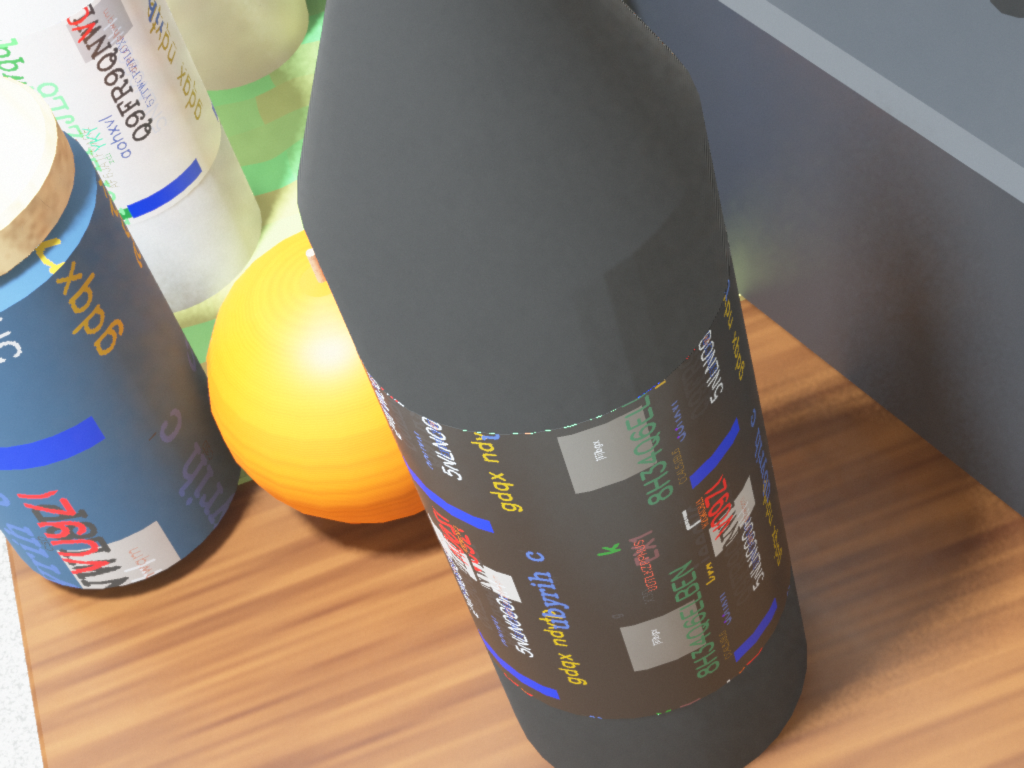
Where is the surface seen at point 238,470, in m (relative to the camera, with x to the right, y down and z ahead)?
(-0.076, 0.024, 0.571)

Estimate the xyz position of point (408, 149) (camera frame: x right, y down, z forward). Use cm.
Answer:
(-1.7, -3.9, 33.9)

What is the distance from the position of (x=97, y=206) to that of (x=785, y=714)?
0.20 metres

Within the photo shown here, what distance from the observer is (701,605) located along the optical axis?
436 mm

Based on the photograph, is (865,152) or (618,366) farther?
(865,152)

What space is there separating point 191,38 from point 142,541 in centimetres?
19.1

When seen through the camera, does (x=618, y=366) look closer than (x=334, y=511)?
Yes

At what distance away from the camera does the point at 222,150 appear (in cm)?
60.8

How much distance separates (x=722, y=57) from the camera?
49.7 cm

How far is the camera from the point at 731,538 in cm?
42.9

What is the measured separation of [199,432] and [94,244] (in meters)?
0.08

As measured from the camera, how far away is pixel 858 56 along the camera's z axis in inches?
24.57

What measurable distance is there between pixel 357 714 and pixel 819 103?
0.19 meters

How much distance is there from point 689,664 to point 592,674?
2.1cm

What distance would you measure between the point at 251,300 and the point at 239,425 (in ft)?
0.10

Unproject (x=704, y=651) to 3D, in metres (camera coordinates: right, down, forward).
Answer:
(0.042, 0.059, 0.449)

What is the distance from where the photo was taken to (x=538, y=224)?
1.128ft

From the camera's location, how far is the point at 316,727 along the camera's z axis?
52.6 cm

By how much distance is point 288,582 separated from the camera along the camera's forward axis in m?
0.56

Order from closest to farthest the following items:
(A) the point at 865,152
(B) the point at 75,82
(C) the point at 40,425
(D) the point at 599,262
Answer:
(D) the point at 599,262 < (A) the point at 865,152 < (C) the point at 40,425 < (B) the point at 75,82

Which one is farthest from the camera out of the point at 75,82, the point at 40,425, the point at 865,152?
the point at 75,82

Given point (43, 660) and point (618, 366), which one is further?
point (43, 660)

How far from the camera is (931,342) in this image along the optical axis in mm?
499
